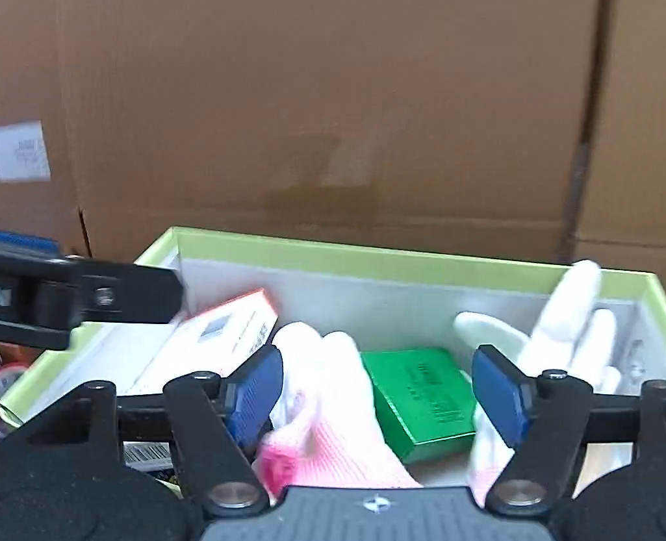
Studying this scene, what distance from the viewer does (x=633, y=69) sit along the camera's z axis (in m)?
0.229

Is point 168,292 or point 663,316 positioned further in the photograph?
point 663,316

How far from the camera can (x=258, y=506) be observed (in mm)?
58

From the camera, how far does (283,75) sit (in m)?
0.257

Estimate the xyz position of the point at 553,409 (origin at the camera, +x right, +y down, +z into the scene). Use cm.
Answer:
(3.9, 2.6, 7.9)

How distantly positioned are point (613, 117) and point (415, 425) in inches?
8.31

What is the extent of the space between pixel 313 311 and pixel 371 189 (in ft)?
0.266

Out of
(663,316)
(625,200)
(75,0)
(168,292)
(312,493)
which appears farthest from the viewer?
(625,200)

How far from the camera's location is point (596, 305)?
9.32 inches

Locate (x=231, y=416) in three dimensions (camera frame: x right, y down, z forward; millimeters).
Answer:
(-20, 28, 88)

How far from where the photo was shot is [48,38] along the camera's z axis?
250 millimetres

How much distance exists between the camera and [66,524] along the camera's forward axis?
0.048 metres

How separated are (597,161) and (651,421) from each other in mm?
238

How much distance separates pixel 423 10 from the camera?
232 mm

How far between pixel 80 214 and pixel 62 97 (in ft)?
0.278

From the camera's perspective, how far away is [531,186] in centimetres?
27.8

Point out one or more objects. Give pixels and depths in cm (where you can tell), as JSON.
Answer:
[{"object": "lime-green box", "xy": [415, 255], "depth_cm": 24.9}, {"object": "pink-cuffed glove", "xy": [337, 421]}, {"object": "small green box", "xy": [428, 398], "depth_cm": 23.3}]

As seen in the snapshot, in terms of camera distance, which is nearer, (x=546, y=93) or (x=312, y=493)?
(x=312, y=493)
